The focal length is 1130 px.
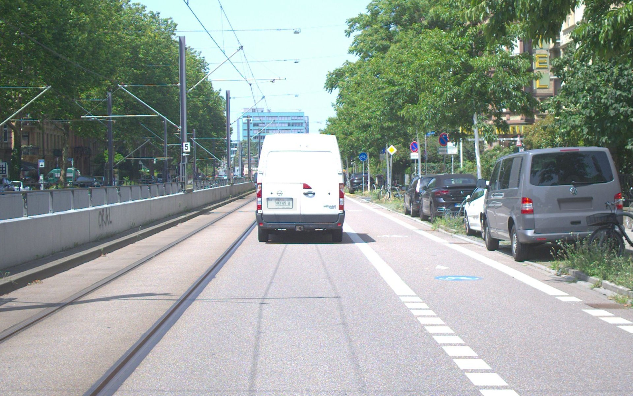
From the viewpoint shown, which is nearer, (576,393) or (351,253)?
(576,393)

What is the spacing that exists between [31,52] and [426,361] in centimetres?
6342

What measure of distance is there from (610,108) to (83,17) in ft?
158

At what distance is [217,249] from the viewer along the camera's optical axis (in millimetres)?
24091

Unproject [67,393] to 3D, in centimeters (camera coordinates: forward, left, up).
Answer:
(813, 178, -143)

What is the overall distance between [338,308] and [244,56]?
33182 millimetres

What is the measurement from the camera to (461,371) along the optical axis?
9.32 metres

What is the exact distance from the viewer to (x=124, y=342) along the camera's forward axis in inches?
422

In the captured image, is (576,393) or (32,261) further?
(32,261)

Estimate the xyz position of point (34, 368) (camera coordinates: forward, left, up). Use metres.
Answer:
(9.28, 2.30, -1.42)

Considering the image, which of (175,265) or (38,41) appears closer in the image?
(175,265)

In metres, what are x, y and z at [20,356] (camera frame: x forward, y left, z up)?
(10.08, 2.62, -1.44)

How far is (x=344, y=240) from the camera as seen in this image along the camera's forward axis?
84.1ft

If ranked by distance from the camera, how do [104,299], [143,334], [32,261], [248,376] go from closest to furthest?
[248,376]
[143,334]
[104,299]
[32,261]

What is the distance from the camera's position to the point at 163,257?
22.3 m

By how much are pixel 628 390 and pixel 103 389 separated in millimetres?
3936

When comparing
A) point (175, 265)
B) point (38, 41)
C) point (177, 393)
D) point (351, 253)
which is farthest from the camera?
point (38, 41)

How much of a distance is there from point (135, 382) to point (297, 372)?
4.36ft

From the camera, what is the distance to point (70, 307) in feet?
45.3

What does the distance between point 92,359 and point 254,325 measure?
2.54 metres

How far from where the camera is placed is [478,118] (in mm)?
32691

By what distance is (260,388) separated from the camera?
8.47 metres

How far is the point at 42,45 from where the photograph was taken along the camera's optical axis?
65592mm
